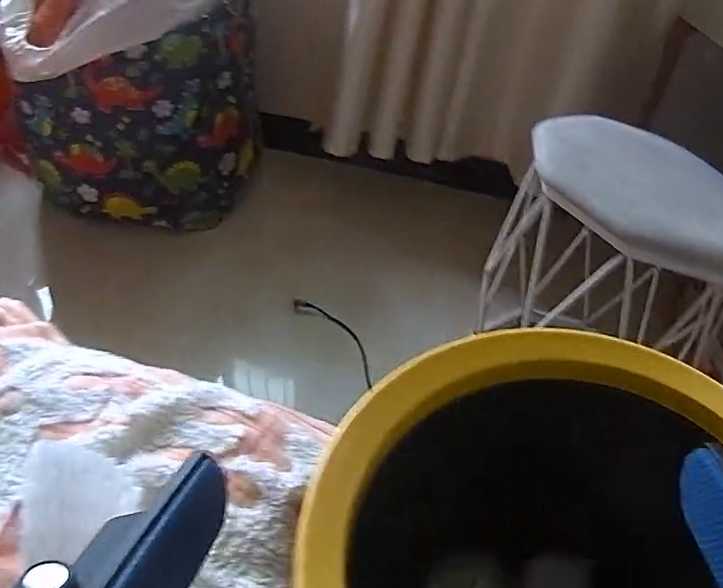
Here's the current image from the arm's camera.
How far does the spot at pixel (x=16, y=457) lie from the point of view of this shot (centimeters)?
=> 22.1 centimetres
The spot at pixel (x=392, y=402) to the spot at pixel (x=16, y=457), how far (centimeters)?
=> 17.8 centimetres
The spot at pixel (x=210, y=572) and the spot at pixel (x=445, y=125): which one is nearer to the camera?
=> the spot at pixel (x=210, y=572)
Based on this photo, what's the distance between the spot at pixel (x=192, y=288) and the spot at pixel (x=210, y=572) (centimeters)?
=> 88.5 centimetres
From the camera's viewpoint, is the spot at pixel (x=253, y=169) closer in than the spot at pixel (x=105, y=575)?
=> no
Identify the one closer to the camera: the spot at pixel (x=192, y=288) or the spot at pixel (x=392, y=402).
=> the spot at pixel (x=392, y=402)
